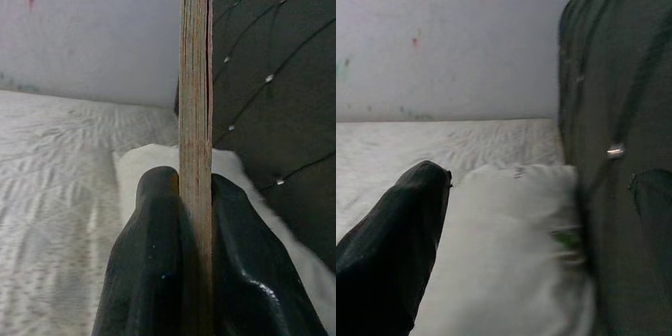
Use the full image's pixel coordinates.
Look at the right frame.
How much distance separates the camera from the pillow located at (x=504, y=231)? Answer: 461 millimetres
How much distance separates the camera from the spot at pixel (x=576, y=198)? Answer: 605 millimetres
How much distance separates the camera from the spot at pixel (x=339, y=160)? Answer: 1163 millimetres
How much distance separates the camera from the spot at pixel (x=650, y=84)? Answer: 226 millimetres
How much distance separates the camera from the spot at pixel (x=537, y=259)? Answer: 412 millimetres
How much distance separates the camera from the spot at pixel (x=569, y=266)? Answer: 412 millimetres
